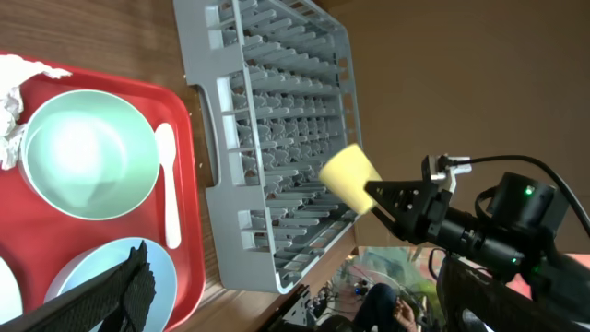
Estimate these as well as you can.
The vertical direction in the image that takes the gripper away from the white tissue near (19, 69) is down.
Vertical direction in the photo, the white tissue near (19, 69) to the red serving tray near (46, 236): down.
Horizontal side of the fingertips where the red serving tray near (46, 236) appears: left
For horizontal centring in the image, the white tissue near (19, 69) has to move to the right.
